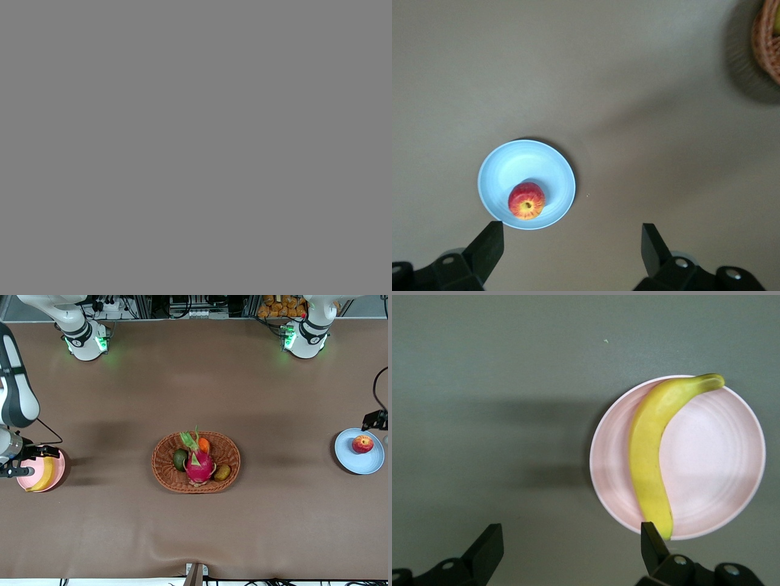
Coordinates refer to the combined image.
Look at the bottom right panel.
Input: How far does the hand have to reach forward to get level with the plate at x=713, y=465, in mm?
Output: The plate at x=713, y=465 is 117mm ahead.
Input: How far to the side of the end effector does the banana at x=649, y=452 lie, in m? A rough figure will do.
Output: Close to 0.08m to the right.
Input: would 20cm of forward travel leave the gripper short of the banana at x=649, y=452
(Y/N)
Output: N
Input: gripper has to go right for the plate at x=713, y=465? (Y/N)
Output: Y
